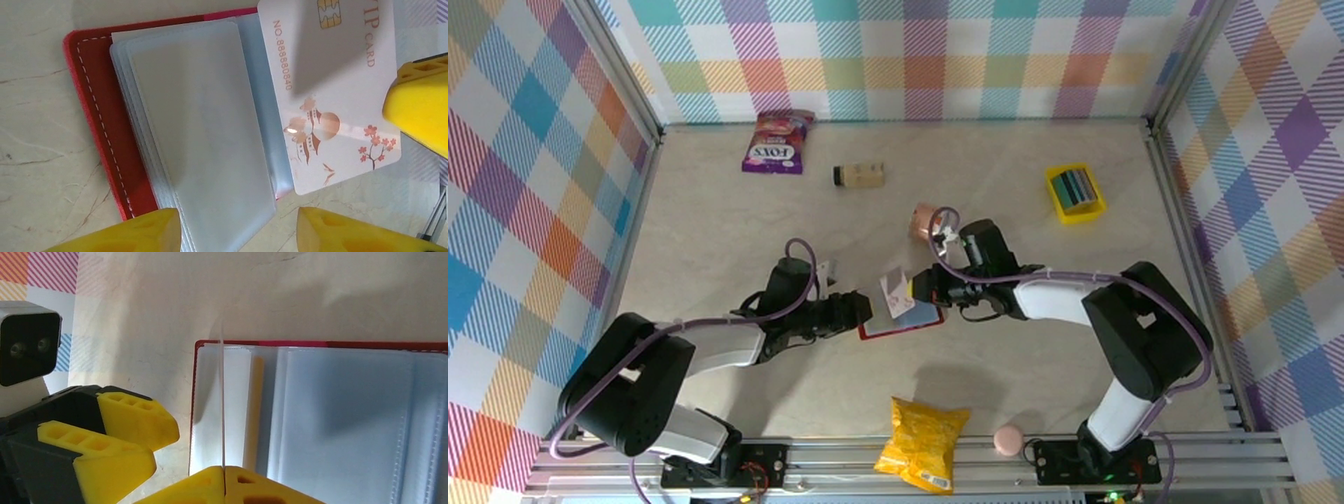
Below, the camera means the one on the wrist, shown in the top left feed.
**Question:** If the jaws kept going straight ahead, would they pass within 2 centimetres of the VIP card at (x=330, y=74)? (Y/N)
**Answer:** N

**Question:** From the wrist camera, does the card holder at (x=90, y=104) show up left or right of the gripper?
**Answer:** left

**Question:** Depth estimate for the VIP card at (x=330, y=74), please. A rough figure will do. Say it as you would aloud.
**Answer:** twelve centimetres

